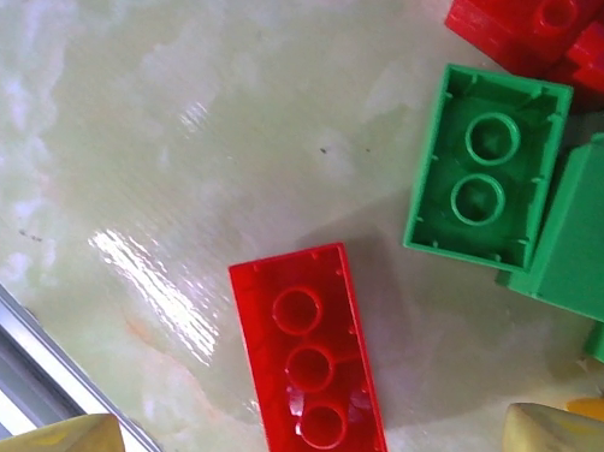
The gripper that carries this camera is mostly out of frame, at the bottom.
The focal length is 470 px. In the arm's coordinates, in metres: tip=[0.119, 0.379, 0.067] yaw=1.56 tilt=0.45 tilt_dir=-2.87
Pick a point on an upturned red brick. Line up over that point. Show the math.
Upturned red brick: pixel (308, 366)
Going straight down, the gripper lands at: (328, 379)
Error right in the picture ≈ -0.005 m
Error up in the picture ≈ 0.003 m
Picture right, in the arm's axes = (cos(yaw), sin(yaw)) = (cos(1.56), sin(1.56)) = (0.011, 1.000)
Picture up, in the arm's axes = (-sin(yaw), cos(yaw)) = (-1.000, 0.011)
Move = error right · picture right + error up · picture up = -0.005 · (0.011, 1.000) + 0.003 · (-1.000, 0.011) = (-0.003, -0.005) m
Goal = tip + move = (0.119, 0.379) + (-0.003, -0.005) = (0.116, 0.374) m
Length of the move = √((-0.003)² + (-0.005)²) = 0.006 m
Lined up already (within 0.02 m)? 0.006 < 0.02, so yes
